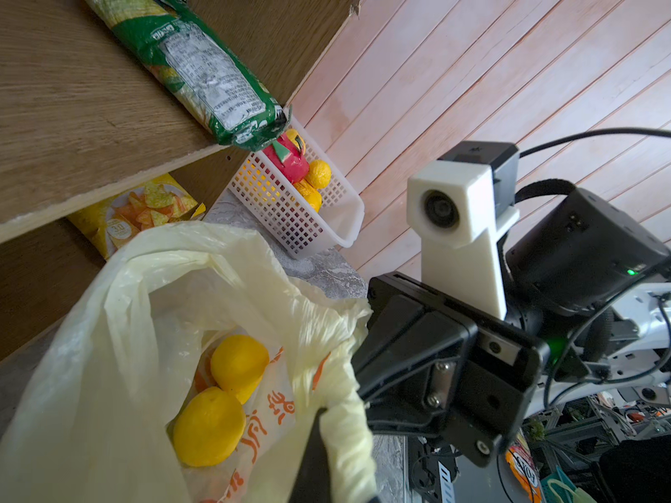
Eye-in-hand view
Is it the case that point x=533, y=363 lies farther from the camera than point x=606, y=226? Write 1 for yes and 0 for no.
0
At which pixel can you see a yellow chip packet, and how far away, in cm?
x=137, y=218, 28.2 centimeters
